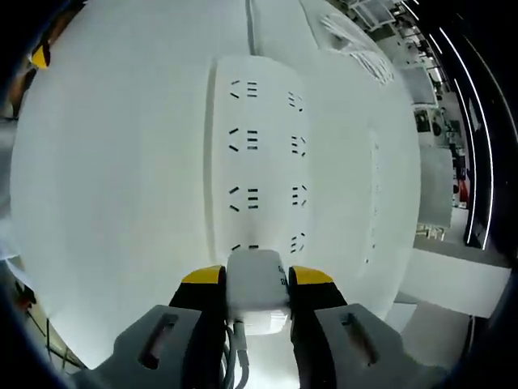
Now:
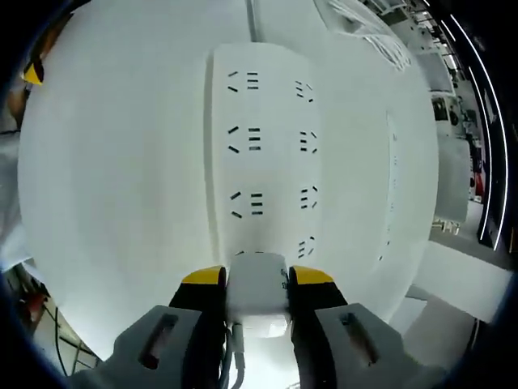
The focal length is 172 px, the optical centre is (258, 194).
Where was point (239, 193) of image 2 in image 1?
[237, 188]
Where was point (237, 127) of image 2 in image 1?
[237, 129]
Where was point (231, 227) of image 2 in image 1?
[228, 221]
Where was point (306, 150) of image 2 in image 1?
[296, 152]
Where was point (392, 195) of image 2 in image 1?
[376, 200]
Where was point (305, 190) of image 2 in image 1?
[295, 188]
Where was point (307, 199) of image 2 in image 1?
[298, 197]
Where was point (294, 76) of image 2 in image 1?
[287, 88]
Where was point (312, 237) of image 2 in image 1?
[302, 234]
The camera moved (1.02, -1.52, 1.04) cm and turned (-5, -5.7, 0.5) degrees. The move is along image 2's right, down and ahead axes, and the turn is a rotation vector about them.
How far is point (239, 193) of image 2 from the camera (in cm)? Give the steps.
Match in image 1: (237, 188)
Lens distortion: small
Without the rotation = (237, 188) rotated by (5, 5.7, -0.5) degrees = (254, 173)
Parallax in y = 173 − 193 = -20 px
Pixels from centre = 173 − 194 = -21 px
Depth = (focal length × move down − pixels from centre × move ahead) ÷ parallax = (172 × (-1.52) − (-21) × 1.04) ÷ (-20) = (-261.44 − (-21.84)) ÷ (-20) = -239.6 ÷ (-20) = 12.0 cm
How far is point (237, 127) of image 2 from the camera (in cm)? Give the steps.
Match in image 1: (237, 129)
Lens distortion: small
Without the rotation = (237, 129) rotated by (5, 5.7, -0.5) degrees = (253, 112)
Parallax in x = 253 − 237 = 16 px
Pixels from centre = 253 − 258 = -5 px
Depth = (focal length × move right − pixels from centre × move ahead) ÷ parallax = (172 × 1.02 − (-5) × 1.04) ÷ 16 = (175.44 − (-5.2)) ÷ 16 = 180.64 ÷ 16 = 11.3 cm
